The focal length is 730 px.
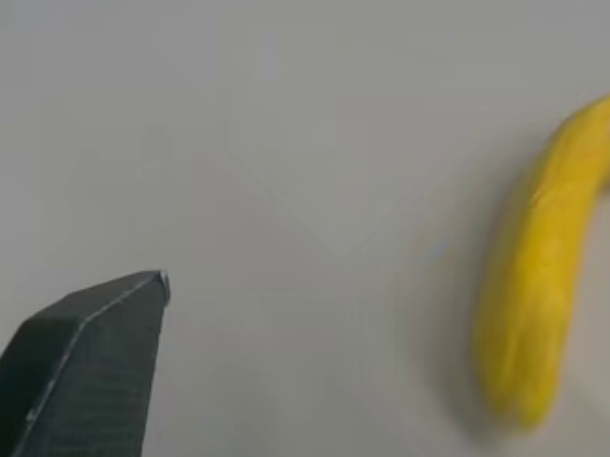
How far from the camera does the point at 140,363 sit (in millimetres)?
91

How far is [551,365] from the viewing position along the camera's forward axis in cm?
16.1

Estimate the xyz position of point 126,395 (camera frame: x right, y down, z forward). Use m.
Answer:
(-0.021, 0.019, 0.085)

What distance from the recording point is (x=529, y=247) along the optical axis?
0.570ft

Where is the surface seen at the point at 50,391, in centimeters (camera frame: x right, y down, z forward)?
(-2.3, 1.5, 6.5)

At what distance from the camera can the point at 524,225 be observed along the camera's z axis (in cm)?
18.1

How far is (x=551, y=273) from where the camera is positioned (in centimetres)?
16.9

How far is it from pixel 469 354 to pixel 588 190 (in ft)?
0.178

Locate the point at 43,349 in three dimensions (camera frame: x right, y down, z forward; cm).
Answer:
(-2.5, 1.2, 7.1)

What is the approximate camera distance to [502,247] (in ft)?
0.605

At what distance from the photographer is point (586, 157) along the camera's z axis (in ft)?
0.648

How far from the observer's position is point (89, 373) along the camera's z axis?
7.3cm

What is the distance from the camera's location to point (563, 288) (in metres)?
0.168
